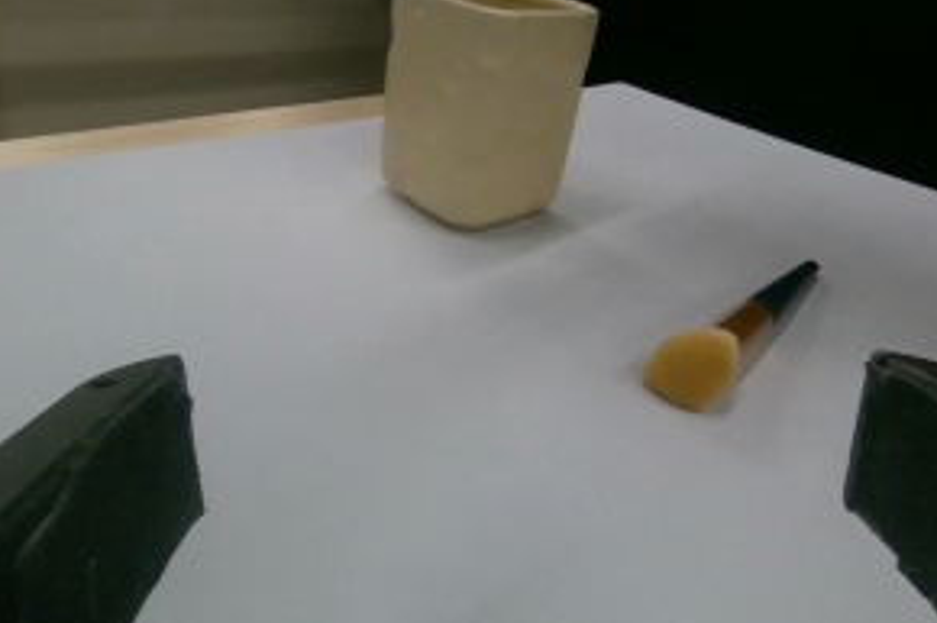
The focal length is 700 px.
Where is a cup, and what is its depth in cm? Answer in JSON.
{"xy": [486, 98], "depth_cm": 32.1}
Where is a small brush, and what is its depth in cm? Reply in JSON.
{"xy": [728, 340], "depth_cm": 26.3}
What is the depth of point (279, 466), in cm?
21.3
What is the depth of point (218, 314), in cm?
27.5
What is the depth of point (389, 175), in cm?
37.9
